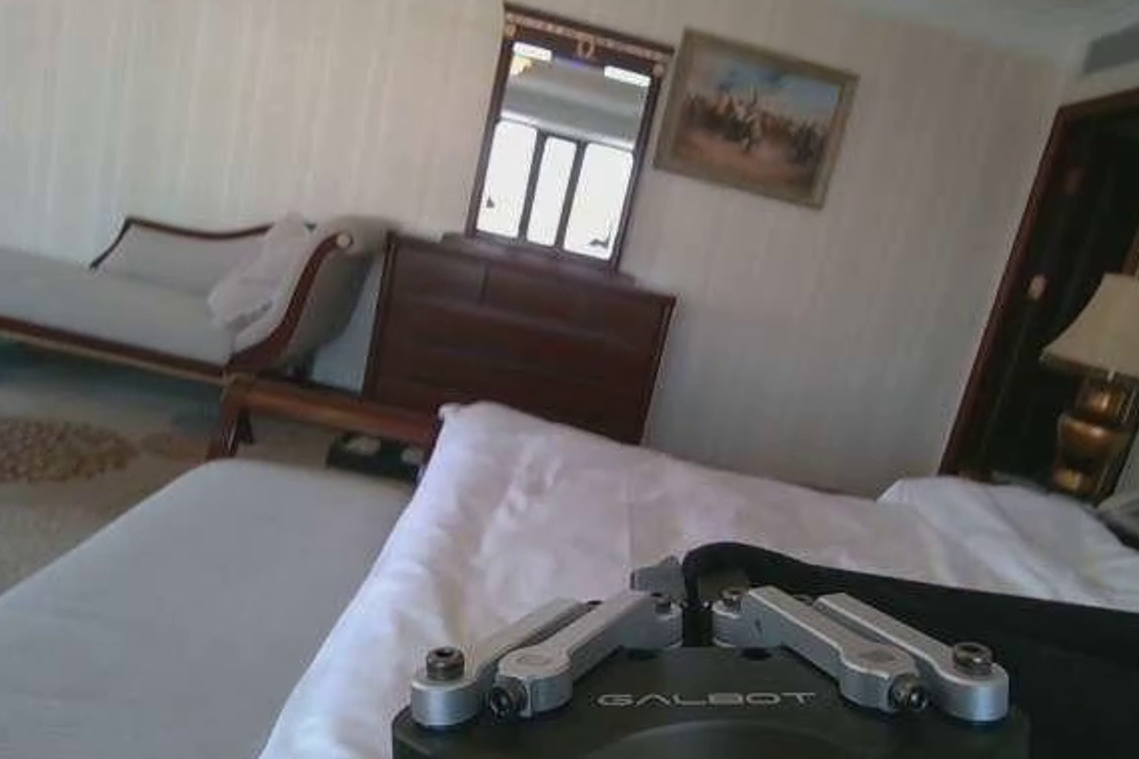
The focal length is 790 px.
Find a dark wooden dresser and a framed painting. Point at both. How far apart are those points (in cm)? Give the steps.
Dark wooden dresser: at (531, 333), depth ≈ 319.3 cm
Framed painting: at (753, 117), depth ≈ 352.2 cm
Gap across the image ≈ 137.3 cm
Depth gap = 352.2 − 319.3 = 32.9 cm
Total distance = √(gap across the image² + depth gap²) = √(137.3² + 32.9²) = 141.2 cm
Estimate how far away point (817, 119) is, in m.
3.55
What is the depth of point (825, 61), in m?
3.50
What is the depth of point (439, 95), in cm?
341.2
